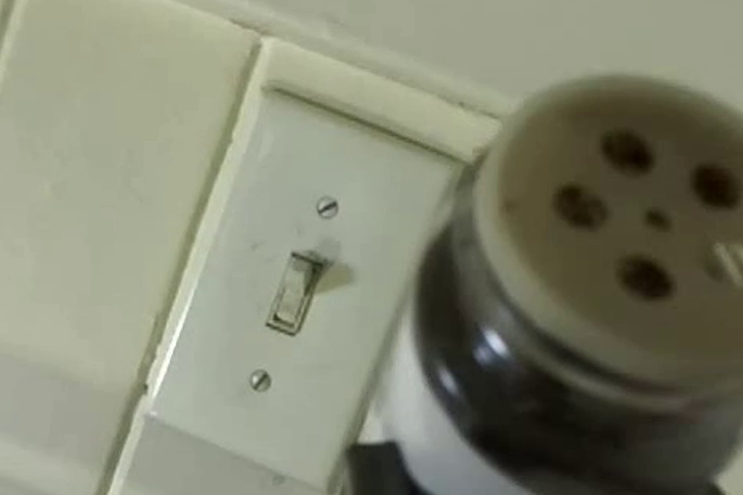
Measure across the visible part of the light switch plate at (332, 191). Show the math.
Real size ≈ 12.1 cm
Edges: (235, 452), (381, 80)
Size in pixels = √((381 − 235)² + (452 − 80)²) = 400 px
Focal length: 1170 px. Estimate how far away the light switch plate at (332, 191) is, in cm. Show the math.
Distance from the camera = focal length × real size ÷ size in pixels = 1170 × 12.1 ÷ 400 = 35.4 cm
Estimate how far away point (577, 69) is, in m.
0.33
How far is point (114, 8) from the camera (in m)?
0.35
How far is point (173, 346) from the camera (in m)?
0.36
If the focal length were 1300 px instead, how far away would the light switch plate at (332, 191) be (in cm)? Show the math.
Distance from the camera = focal length × real size ÷ size in pixels = 1300 × 12.1 ÷ 400 = 39.3 cm
